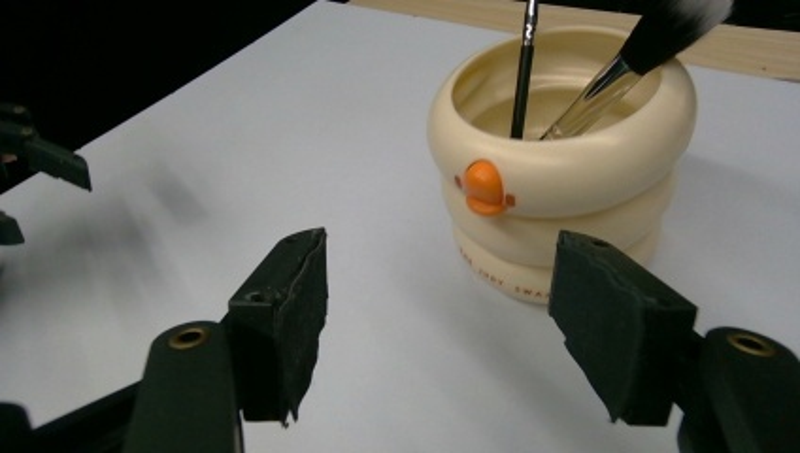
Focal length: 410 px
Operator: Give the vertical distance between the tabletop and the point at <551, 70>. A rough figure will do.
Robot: 8cm.
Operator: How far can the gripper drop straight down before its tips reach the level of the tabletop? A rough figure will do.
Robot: 11cm.
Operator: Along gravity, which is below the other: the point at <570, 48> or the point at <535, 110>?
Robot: The point at <535, 110>.
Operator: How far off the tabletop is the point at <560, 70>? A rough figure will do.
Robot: 8cm.
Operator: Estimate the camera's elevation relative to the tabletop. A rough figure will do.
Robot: 20cm.
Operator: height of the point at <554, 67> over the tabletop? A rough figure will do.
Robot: 8cm.
